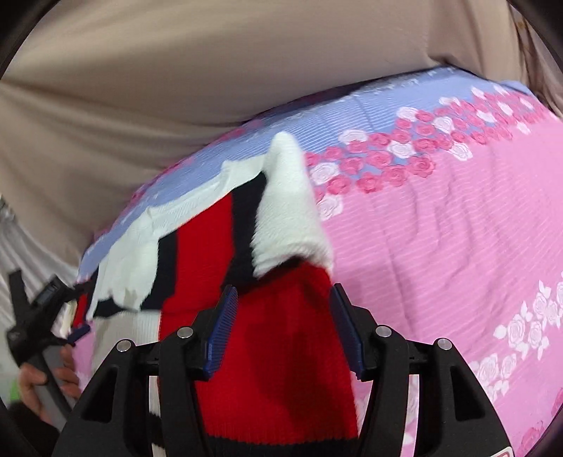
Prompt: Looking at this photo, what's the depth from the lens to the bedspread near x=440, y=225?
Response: ~19.9cm

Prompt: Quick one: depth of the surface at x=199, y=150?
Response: ~56.1cm

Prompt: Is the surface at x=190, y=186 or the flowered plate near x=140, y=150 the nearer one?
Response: not in view

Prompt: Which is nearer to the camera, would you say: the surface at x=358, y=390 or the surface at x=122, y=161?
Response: the surface at x=358, y=390

